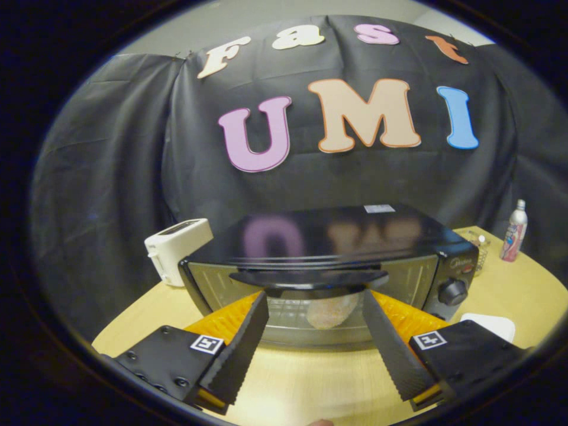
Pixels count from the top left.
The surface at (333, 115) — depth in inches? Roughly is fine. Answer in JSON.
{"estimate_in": 22}

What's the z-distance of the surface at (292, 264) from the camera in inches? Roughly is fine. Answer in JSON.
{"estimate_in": 6}

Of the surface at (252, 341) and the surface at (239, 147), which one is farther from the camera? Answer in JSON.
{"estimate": "surface at (239, 147)"}

